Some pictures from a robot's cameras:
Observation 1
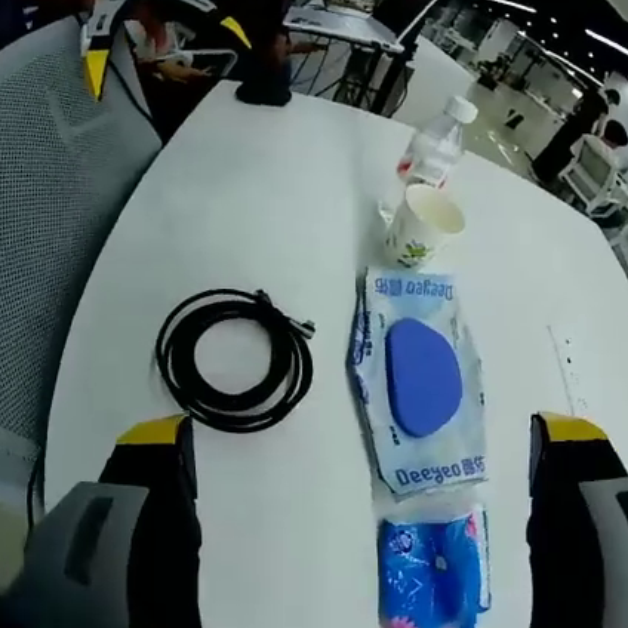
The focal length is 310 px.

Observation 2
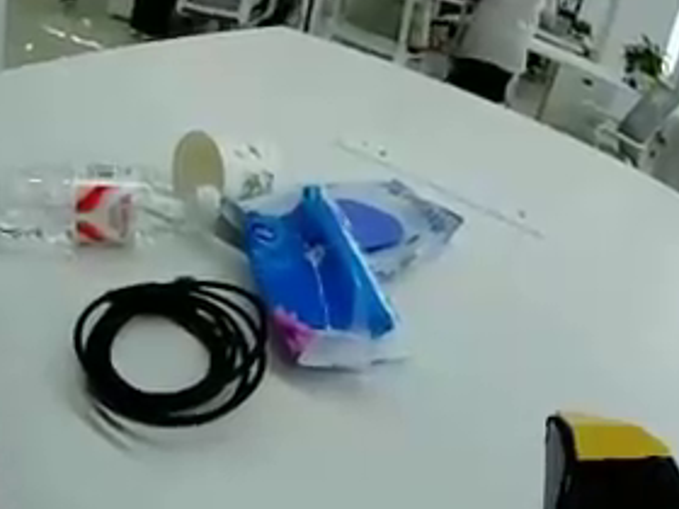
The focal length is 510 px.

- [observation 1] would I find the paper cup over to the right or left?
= right
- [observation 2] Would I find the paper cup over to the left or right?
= left
